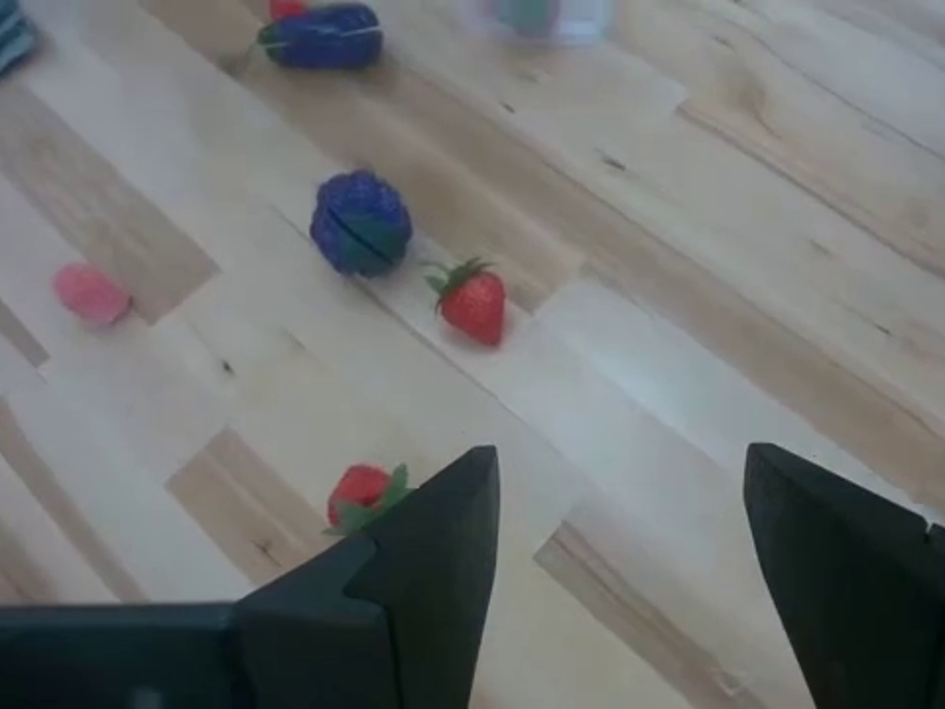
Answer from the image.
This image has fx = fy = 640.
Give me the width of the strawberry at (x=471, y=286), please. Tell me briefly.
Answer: Looks like 3.3 cm.
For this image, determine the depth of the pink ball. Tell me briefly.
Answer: That's 31.8 cm.
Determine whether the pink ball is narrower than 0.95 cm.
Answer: no
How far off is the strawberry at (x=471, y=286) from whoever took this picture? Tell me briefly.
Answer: Its depth is about 30.7 cm.
